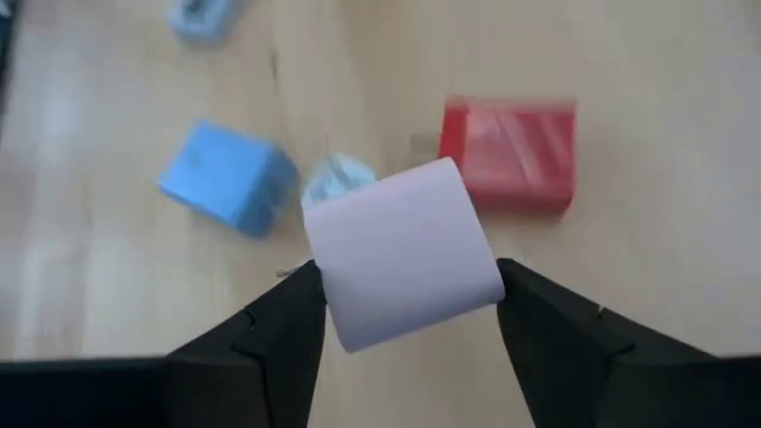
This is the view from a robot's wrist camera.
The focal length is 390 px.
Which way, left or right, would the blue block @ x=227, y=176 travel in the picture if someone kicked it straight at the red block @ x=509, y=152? right
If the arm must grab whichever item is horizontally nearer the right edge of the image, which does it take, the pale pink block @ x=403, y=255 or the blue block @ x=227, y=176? the pale pink block
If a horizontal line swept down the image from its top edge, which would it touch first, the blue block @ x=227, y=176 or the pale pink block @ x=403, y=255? the blue block
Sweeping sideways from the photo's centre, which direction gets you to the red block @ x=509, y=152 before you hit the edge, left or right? right
